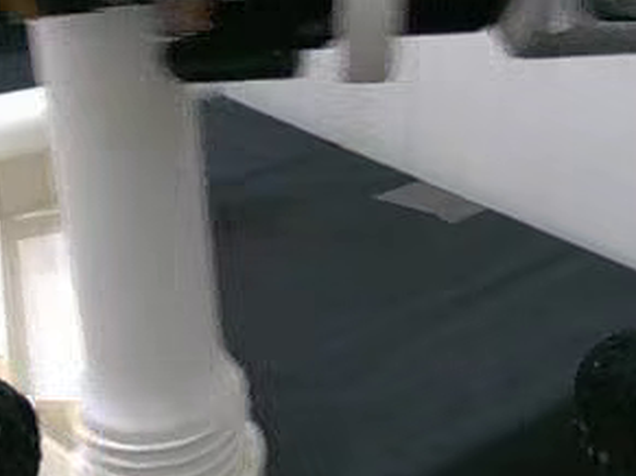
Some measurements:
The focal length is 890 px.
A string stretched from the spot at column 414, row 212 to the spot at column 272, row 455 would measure 22.3 centimeters.
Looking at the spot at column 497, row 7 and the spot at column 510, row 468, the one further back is the spot at column 510, row 468.
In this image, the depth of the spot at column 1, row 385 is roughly 9.1 centimeters.
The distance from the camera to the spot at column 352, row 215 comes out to 48.6 centimeters.
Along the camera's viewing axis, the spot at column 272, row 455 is 29.4 centimeters out.
